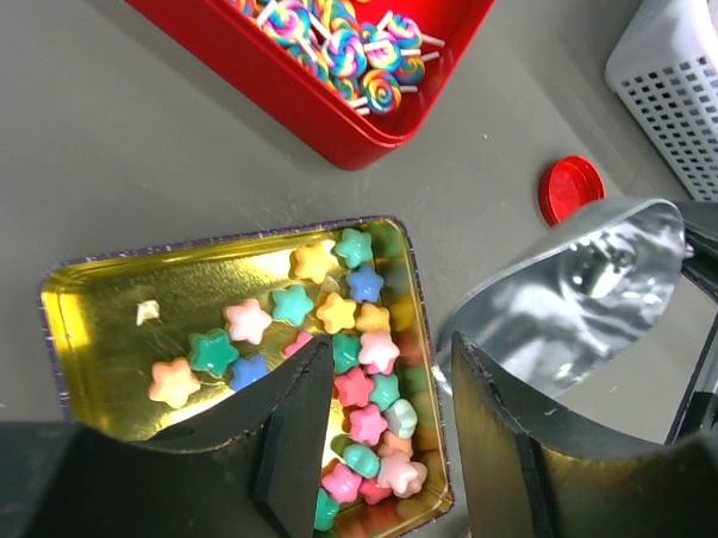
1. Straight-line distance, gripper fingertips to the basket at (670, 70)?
0.345 metres.
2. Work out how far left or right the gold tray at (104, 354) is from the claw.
0.141 metres to the left or so.
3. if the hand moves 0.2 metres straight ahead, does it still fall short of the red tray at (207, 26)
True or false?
False
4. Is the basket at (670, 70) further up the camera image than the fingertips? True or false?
True.
